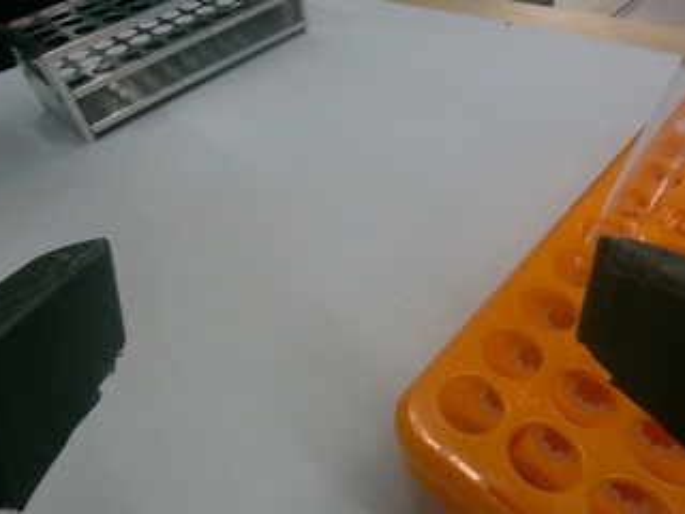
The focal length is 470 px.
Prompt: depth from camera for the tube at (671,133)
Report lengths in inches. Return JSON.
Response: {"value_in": 5.6}

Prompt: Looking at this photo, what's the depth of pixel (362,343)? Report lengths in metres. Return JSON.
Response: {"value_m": 0.214}

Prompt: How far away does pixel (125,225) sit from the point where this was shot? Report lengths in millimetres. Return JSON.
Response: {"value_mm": 287}

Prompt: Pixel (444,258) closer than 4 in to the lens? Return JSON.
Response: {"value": false}

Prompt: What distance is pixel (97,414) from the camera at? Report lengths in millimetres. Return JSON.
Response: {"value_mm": 200}

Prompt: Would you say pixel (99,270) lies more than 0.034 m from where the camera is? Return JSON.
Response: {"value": true}

